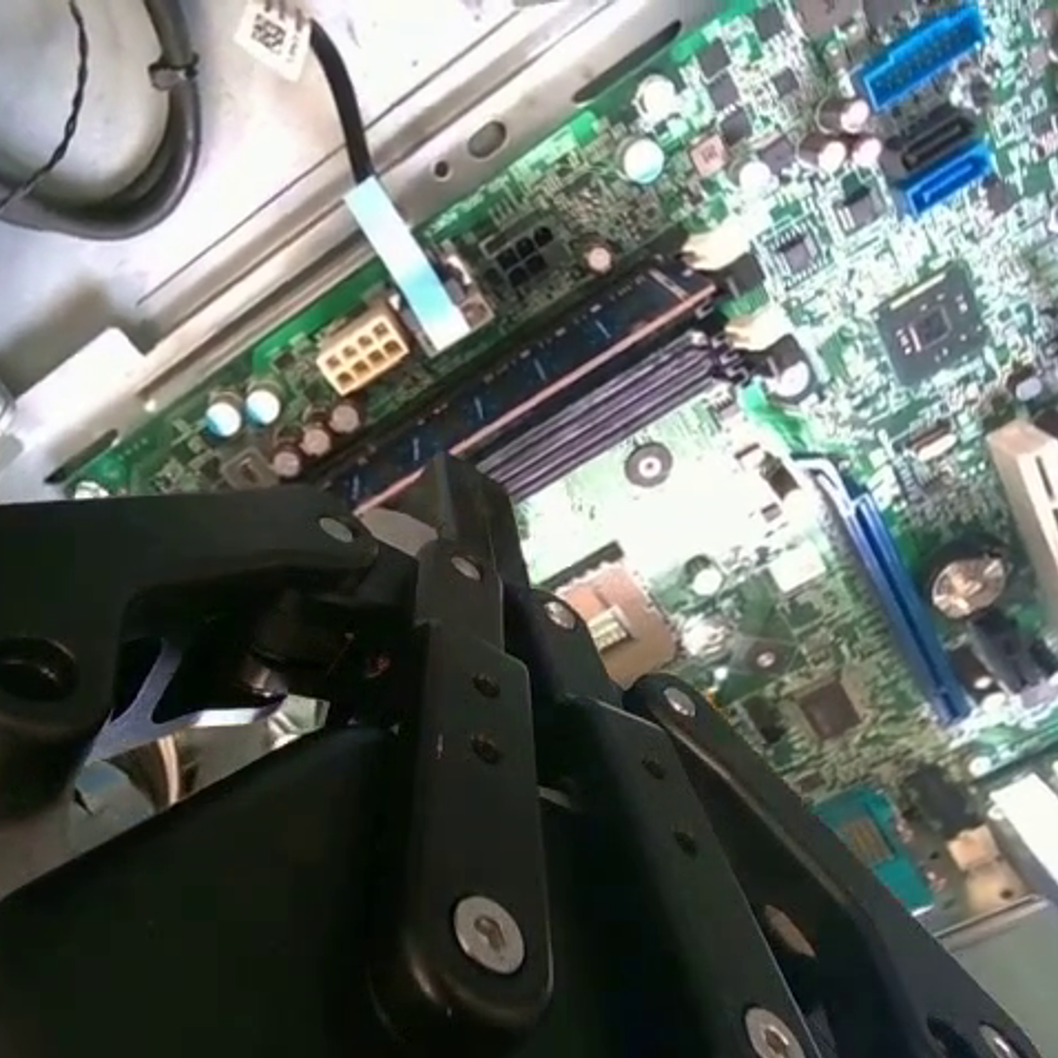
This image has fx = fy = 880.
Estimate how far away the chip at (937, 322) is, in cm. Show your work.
Actual size ≈ 2.2 cm
Endpoints: (888, 351), (976, 300)
Size in the image = √((976 − 888)² + (351 − 300)²) = 102 px
Depth = focal length × actual size ÷ size in the image = 880 × 2.2 ÷ 102 = 19.0 cm
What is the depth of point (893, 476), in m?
0.224
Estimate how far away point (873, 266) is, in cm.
19.7
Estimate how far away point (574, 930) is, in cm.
7.3
